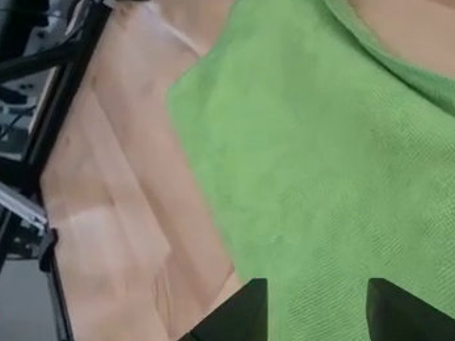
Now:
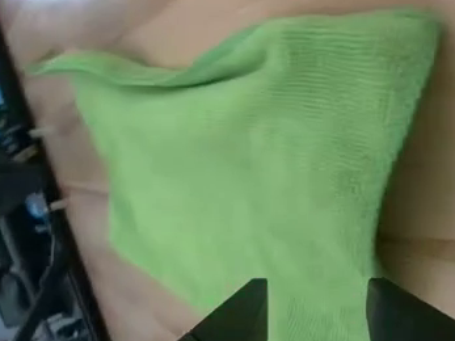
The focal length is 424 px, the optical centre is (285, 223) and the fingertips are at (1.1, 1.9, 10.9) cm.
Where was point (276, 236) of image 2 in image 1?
[360, 234]
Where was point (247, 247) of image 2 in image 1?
[319, 213]
